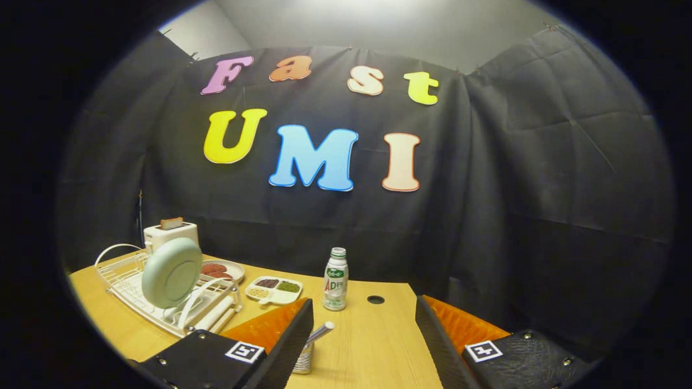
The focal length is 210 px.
Taking depth into account, what's the distance between the surface at (458, 231) and the surface at (242, 214)? Answer in inches. Roughly is fine. Format: JSON
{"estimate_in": 38}
Distance between the point seen at (363, 364) and the point seen at (335, 280) please
Answer in inches. Roughly is fine. Format: JSON
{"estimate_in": 10}
Which sits in front relative to the camera, the point seen at (335, 280) or the point seen at (363, 364)? Format: JSON
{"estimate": "point seen at (363, 364)"}
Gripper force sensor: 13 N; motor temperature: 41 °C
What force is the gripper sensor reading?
The gripper force sensor reads 13 N.
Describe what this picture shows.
A fisheye view over two gripper fingers shows a wooden table with a dish rack, a toaster, a divided food tray and a bottle, in front of a black curtain with colourful letters spelling "Fast UMI".
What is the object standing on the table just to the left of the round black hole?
It is a white bottle with green markings.
Next, the distance between the surface at (253, 133) and the surface at (430, 259). Answer in inches. Roughly is fine. Format: JSON
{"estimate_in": 42}
